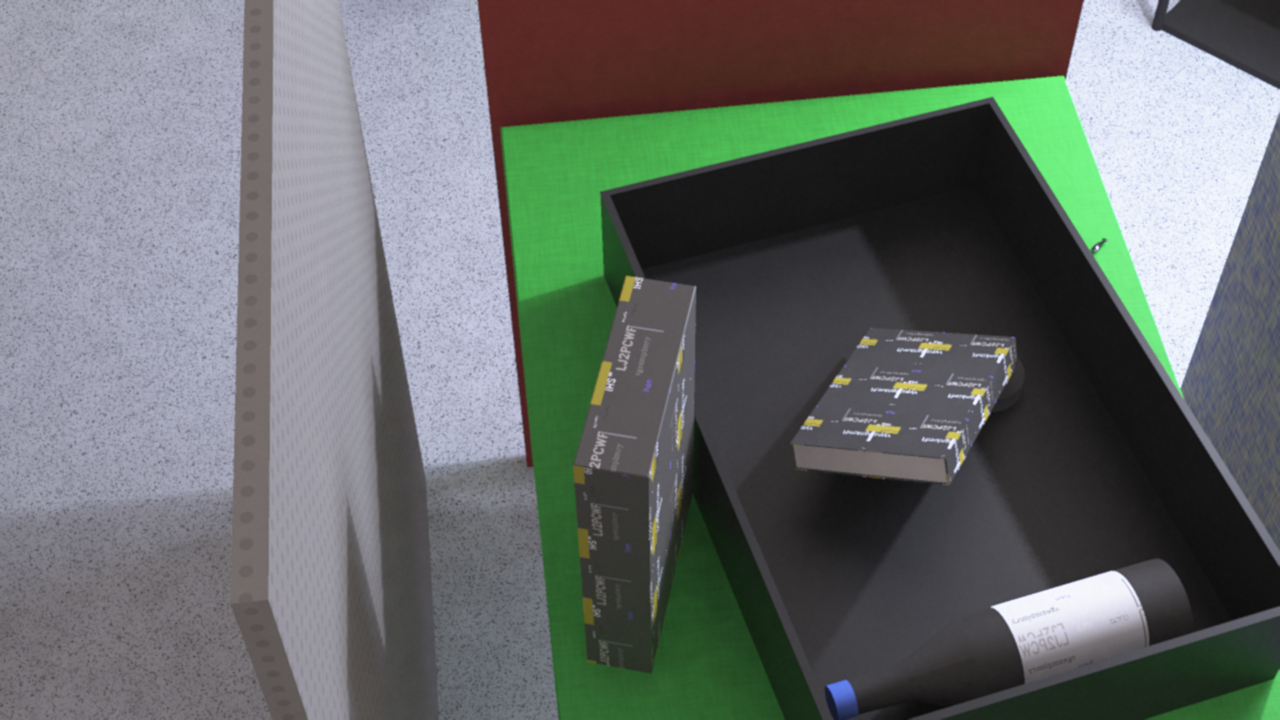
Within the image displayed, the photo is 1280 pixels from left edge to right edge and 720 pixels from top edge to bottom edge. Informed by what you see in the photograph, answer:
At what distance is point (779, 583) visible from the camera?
160.3cm

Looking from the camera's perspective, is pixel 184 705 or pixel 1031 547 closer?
pixel 1031 547

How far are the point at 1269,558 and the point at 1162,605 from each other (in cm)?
9.2

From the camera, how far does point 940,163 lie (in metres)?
1.845

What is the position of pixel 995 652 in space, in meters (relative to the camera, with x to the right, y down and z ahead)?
(0.283, 0.233, 1.476)

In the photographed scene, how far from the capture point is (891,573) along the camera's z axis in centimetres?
160.8

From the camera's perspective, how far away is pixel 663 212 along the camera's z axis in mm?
1772

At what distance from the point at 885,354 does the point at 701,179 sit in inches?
9.50

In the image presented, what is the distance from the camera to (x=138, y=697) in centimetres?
227.1

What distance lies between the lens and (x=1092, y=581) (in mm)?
1522

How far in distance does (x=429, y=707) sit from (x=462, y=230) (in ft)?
2.845

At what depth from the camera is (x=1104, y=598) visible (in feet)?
4.929

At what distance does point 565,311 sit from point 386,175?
42.72 inches

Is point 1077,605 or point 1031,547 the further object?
point 1031,547

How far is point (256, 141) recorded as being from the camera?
118.6 cm

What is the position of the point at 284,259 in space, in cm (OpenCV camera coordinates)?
(-22.8, -6.4, 118.7)

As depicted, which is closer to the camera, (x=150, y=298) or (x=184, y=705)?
(x=184, y=705)
